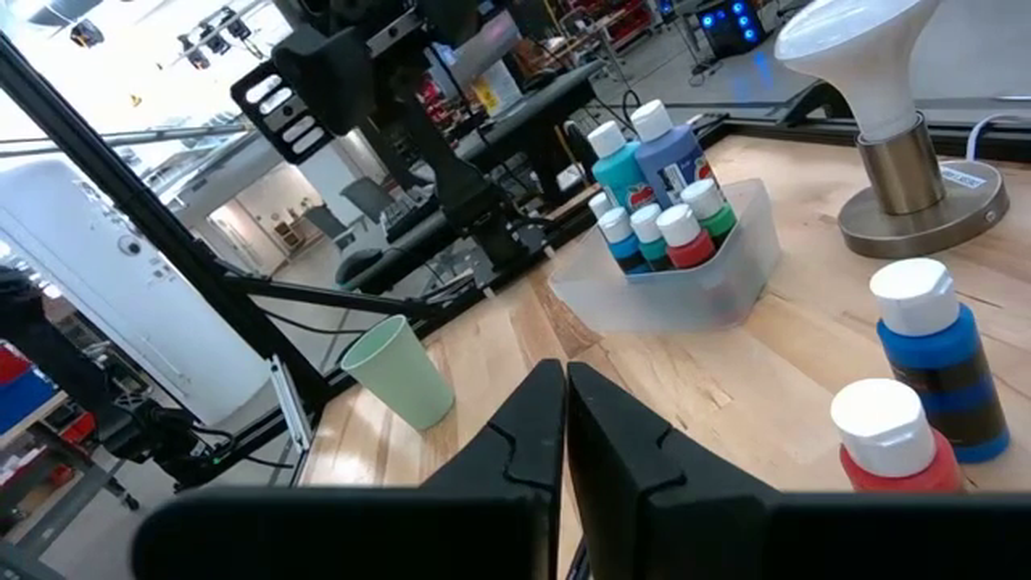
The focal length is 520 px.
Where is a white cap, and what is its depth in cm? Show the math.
Position in the image: (910, 284)
Endpoints: (902, 261), (931, 334)
Size in pixels = √((931 - 902)² + (334 - 261)²) = 79 px
Physical size ≈ 3.2 cm
Distance = focal length × physical size / size in pixels = 520 × 3.2 / 79 = 21.1 cm
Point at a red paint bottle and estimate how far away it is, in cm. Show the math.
Position in the image: (688, 242)
Endpoints: (670, 208), (699, 265)
Size in pixels = √((699 - 670)² + (265 - 208)²) = 64 px
Physical size ≈ 4.9 cm
Distance = focal length × physical size / size in pixels = 520 × 4.9 / 64 = 39.8 cm
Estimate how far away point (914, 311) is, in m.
0.209
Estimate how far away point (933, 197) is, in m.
0.360
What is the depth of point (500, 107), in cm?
144.2
